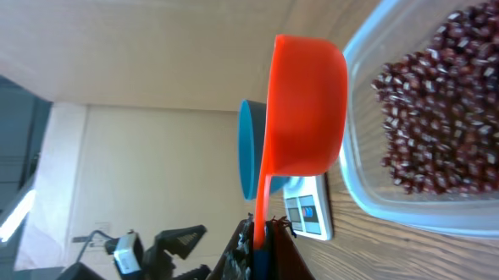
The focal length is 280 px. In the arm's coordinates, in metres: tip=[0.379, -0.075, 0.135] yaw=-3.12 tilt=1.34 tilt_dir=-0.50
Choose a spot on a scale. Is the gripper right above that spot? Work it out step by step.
Scale: pixel (303, 189)
Spot straight below the gripper: (440, 222)
Offset right in the picture ≈ -0.300 m
Offset up in the picture ≈ -0.023 m (as if seen from straight overhead; perspective puts the point's pixel above the landing spot)
Picture right, in the arm's axes = (cos(yaw), sin(yaw)) = (cos(-3.12), sin(-3.12)) = (-1.000, -0.022)
Picture up, in the arm's axes = (-sin(yaw), cos(yaw)) = (0.022, -1.000)
Move = offset right × picture right + offset up × picture up = -0.300 × (-1.000, -0.022) + (-0.023) × (0.022, -1.000) = (0.299, 0.030) m
Target = tip + move = (0.379, -0.075) + (0.299, 0.030) = (0.678, -0.045) m
Length of the move = √(0.299² + 0.030²) = 0.301 m
Lined up (within 0.02 m)? 0.301 ≥ 0.02, so no
